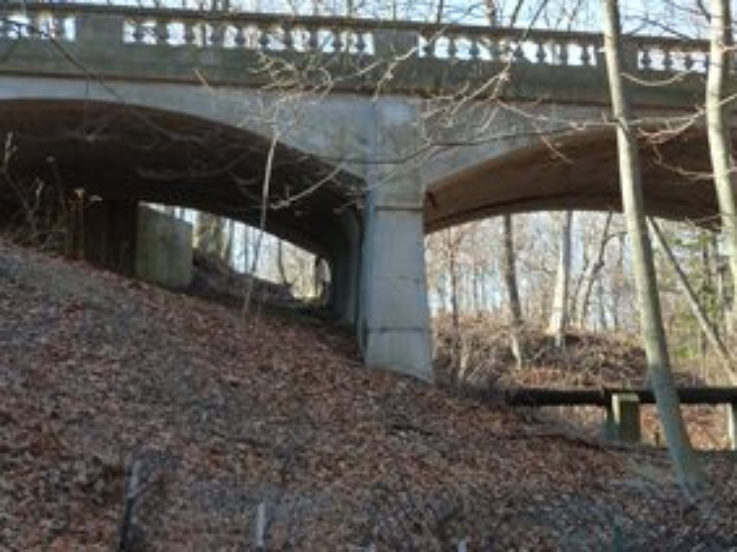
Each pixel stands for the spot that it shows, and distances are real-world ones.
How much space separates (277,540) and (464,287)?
110 feet

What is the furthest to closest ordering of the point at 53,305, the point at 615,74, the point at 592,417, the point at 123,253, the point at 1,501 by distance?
the point at 592,417 → the point at 123,253 → the point at 53,305 → the point at 615,74 → the point at 1,501

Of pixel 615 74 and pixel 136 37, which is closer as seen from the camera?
pixel 615 74

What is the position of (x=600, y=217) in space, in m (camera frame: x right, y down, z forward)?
(6.61, -1.67, 37.71)

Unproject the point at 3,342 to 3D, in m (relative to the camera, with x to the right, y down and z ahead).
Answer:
(-3.47, 0.63, 13.48)

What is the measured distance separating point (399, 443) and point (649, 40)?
710 cm

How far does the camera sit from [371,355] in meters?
17.8

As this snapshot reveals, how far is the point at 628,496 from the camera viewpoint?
1381 cm

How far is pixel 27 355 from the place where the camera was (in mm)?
13301

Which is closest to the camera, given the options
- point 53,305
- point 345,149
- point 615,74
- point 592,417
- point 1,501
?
point 1,501

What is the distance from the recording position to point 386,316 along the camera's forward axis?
1785 cm

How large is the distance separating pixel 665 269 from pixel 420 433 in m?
22.1

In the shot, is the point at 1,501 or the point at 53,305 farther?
the point at 53,305

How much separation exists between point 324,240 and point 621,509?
39.6ft

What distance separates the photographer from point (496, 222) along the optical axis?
43.4 meters

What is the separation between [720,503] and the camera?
39.6ft

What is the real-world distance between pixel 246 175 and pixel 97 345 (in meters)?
6.94

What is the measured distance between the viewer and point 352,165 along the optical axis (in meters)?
17.9

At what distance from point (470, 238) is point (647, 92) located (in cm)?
2362

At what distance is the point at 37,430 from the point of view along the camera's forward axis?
10.8 metres

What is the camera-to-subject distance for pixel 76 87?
17.6 meters

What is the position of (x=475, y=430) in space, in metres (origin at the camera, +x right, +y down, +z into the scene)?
(1.25, 1.81, 15.65)

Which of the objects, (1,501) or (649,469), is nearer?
(1,501)
